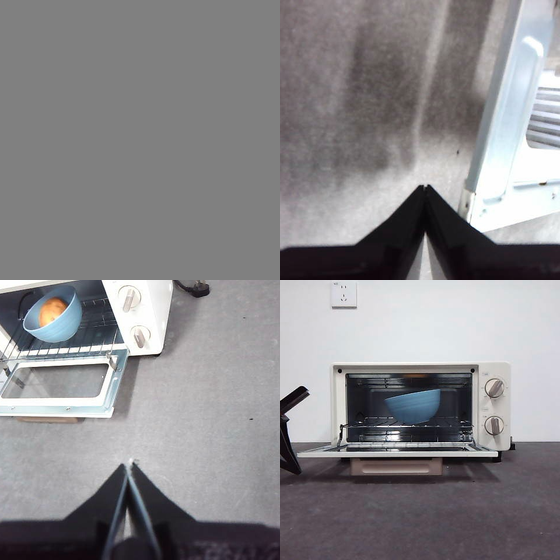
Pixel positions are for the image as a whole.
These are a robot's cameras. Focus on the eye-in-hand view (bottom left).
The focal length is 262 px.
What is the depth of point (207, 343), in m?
0.528
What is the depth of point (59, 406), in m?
0.477
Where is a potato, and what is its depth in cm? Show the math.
Pixel: (53, 310)
Edge pixels: (39, 322), (61, 300)
Apparent span = sqrt((61 - 39)**2 + (322 - 300)**2) = 31 px
Real span ~ 6.0 cm
Depth = focal length * real span / apparent span = 262 * 6.0 / 31 = 50.7 cm
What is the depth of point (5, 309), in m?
0.530
